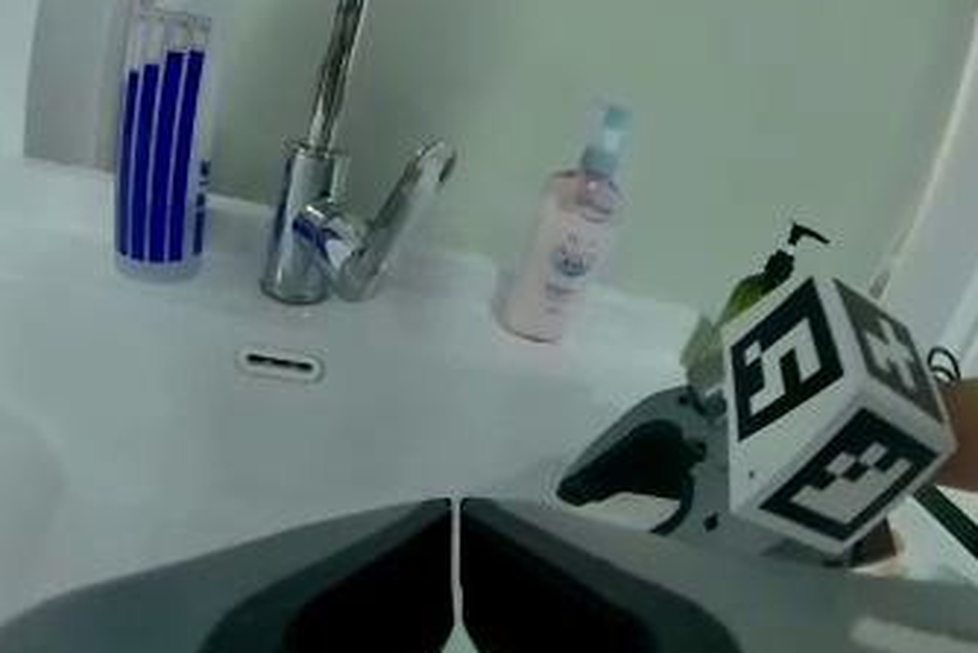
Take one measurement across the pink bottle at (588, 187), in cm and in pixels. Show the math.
Physical size ~ 19.0 cm
Opposite edges: (533, 337), (619, 106)
Apparent size = sqrt((619 - 533)**2 + (337 - 106)**2) = 246 px
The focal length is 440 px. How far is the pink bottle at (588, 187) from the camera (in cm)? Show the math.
Distance = focal length * physical size / apparent size = 440 * 19.0 / 246 = 34.0 cm
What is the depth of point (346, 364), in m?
0.280
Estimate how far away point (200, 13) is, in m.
0.202
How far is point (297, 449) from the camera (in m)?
0.268
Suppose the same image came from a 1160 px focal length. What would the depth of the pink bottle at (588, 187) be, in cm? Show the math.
Distance = focal length * physical size / apparent size = 1160 * 19.0 / 246 = 89.6 cm
